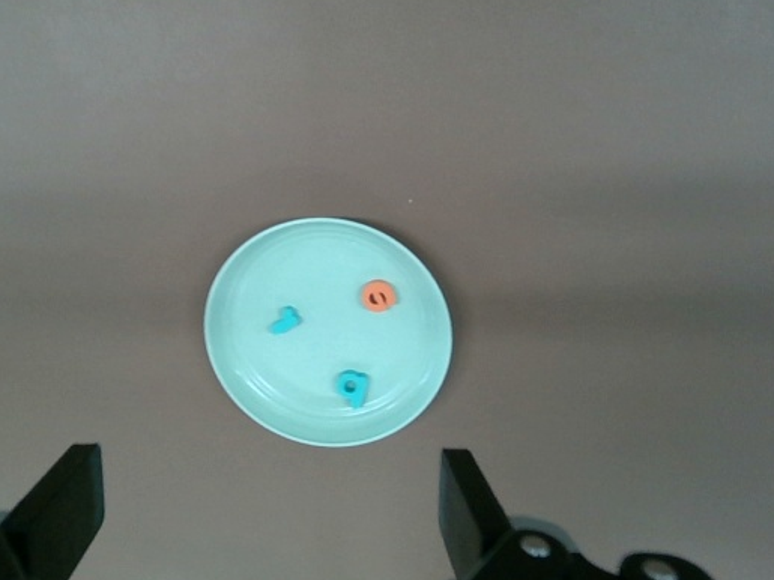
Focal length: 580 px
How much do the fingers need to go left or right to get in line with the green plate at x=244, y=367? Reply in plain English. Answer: Seen from the wrist camera, the green plate at x=244, y=367 is offset from the fingertips by 4.7 centimetres to the left.
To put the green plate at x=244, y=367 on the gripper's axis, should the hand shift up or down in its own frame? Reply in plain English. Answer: In the tool frame, the vertical direction toward the green plate at x=244, y=367 is down.
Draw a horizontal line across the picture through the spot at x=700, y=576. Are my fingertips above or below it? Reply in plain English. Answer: The fingertips appear above the spot at x=700, y=576 in the picture.
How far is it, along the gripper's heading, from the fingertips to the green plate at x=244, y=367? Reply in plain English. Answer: Along where the gripper points, the separation between its tips and the green plate at x=244, y=367 is 33.5 centimetres.
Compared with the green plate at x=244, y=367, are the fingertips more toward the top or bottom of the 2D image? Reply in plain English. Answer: The fingertips are nearer the bottom of the 2D image than the green plate at x=244, y=367.
